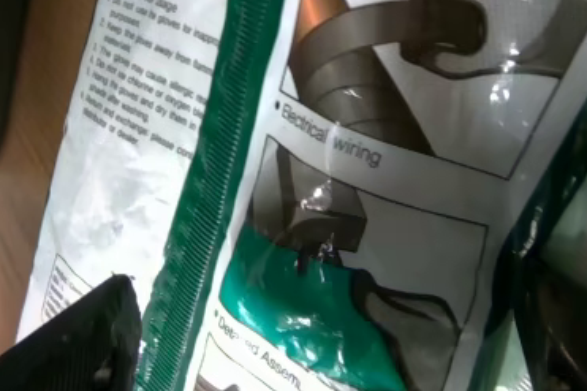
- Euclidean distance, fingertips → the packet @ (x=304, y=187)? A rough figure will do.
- 1 in
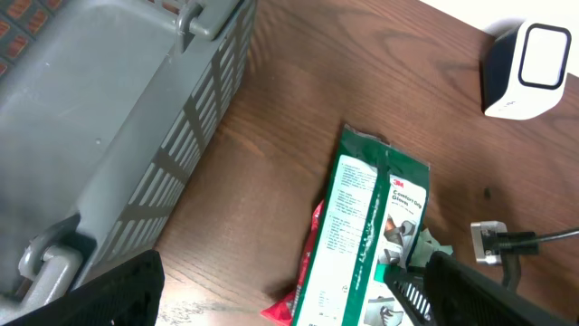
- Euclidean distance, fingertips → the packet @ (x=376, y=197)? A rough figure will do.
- 11 in
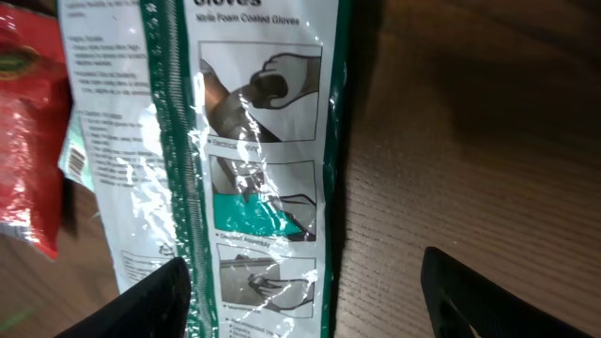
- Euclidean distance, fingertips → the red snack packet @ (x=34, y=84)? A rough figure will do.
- 8 in
